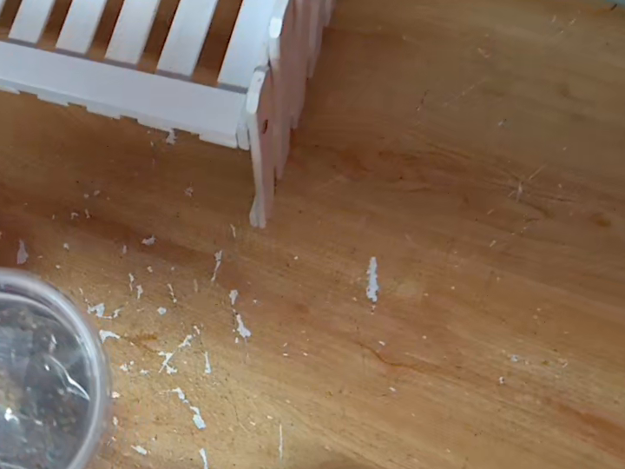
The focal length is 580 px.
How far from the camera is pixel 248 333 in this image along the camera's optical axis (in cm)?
39.9

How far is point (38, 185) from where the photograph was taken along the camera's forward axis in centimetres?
42.4

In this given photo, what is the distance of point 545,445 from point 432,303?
97 millimetres

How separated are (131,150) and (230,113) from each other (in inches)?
7.11

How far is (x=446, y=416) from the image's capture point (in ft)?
1.28

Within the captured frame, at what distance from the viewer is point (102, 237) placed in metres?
0.41

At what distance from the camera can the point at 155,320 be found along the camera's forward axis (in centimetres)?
39.9

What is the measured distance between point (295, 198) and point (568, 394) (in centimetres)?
19.6

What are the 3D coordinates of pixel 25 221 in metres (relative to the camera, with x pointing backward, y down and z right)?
(-0.415, -0.011, -0.221)

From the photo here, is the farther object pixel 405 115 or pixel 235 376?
pixel 405 115

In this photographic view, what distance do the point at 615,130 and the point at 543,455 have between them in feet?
0.64

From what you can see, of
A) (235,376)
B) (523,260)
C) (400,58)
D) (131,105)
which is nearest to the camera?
(131,105)

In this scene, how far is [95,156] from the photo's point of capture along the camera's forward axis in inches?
17.02

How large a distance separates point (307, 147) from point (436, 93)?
9.0cm

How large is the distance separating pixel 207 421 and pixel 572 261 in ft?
0.80

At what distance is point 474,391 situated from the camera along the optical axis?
15.60 inches

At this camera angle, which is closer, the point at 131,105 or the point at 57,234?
the point at 131,105

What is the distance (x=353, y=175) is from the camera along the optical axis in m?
0.43

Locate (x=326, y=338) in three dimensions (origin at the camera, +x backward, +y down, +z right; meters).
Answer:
(-0.401, 0.064, 0.005)

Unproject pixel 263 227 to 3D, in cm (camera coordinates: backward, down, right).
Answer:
(-41.8, -0.5, -3.8)

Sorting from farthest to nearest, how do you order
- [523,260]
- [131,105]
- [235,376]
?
[523,260] > [235,376] > [131,105]

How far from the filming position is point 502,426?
391 millimetres

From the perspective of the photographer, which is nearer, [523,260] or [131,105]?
[131,105]
